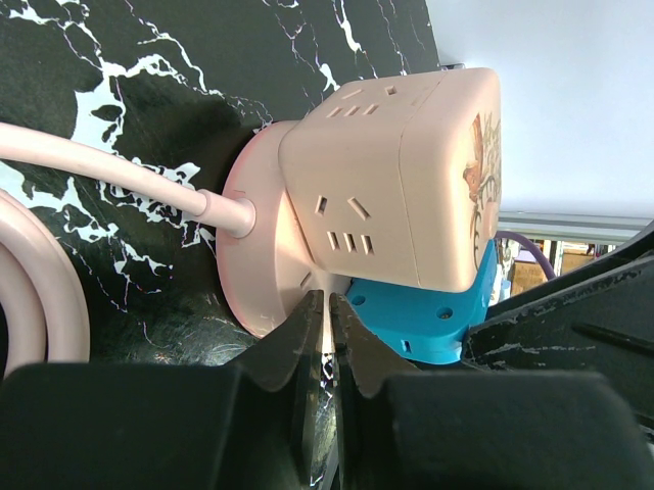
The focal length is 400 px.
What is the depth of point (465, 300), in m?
0.148
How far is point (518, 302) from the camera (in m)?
0.164
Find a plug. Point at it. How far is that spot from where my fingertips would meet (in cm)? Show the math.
Where the fingertips would meet: pixel (323, 300), depth ≈ 14.9 cm
Plug: pixel (391, 165), depth ≈ 10.3 cm
Ahead = object depth - fingertip depth = 10.3 - 14.9 = -4.6 cm
Right of the fingertips ≈ 1.8 cm
Down from the fingertips ≈ -4.1 cm
Distance = √(ahead² + right² + down²) = √((-4.6)² + 1.8² + (-4.1)²) = 6.4 cm
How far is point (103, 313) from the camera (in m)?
0.114
